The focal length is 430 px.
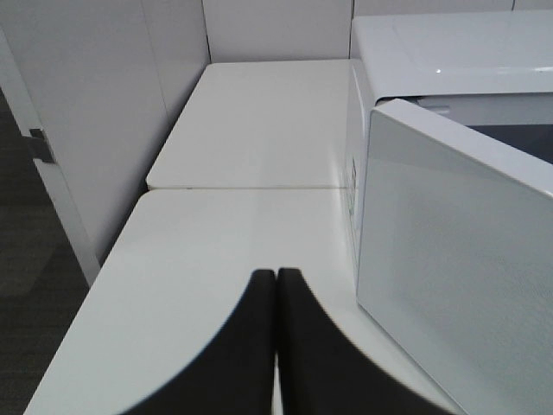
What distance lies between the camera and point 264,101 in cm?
93.0

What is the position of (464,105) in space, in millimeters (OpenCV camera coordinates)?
(162, -71, 366)

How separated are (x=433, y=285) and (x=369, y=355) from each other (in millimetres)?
121

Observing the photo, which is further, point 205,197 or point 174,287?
point 205,197

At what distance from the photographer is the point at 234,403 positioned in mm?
61

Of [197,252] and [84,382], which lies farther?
[197,252]

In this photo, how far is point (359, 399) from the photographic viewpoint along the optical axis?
2.43 inches

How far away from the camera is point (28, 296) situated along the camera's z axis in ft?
4.696

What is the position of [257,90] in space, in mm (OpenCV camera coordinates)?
(-39, -226, 982)

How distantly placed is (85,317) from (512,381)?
1.437 feet

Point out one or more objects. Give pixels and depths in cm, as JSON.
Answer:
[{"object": "open microwave door", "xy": [449, 260], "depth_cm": 33.2}]

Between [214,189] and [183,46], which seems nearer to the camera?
[214,189]

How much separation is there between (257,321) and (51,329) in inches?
56.94

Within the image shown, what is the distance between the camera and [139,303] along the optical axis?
51.2 cm

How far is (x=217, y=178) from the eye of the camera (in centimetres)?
71.0

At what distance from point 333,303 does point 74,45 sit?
0.449 metres

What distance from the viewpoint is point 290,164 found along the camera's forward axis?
726 mm

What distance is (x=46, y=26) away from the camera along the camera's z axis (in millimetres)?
487
